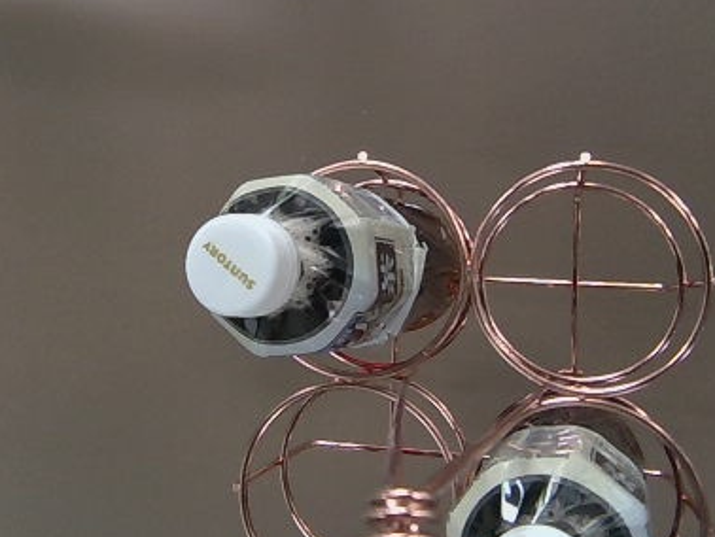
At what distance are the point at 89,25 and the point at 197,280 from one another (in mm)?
365

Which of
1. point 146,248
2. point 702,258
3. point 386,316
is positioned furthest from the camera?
point 146,248

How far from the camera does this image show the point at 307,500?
568 millimetres

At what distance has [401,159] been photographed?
0.551 m

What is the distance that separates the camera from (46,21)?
56.9 centimetres

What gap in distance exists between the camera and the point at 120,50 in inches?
22.25

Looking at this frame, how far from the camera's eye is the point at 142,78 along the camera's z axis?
0.565 meters

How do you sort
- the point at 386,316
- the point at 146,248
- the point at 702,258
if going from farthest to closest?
the point at 146,248
the point at 702,258
the point at 386,316

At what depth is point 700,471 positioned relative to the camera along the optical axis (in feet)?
1.766

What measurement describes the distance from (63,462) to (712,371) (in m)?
0.412

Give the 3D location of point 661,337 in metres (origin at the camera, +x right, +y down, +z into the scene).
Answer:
(0.181, 0.041, 0.540)

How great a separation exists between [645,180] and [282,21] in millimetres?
244

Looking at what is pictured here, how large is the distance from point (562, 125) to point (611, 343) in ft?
0.442

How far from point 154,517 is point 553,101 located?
367mm

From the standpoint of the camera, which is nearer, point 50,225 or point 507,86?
point 507,86

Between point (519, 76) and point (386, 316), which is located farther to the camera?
point (519, 76)

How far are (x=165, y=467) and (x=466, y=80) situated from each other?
314mm

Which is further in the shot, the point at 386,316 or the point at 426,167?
the point at 426,167

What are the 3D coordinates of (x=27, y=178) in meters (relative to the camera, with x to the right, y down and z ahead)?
(-0.221, -0.060, 0.576)

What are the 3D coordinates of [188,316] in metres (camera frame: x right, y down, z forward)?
(-0.110, 0.031, 0.570)

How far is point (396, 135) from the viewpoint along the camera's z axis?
55.0 cm

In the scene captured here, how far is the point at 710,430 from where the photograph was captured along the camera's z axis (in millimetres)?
539

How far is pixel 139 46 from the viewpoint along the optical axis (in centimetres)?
56.4
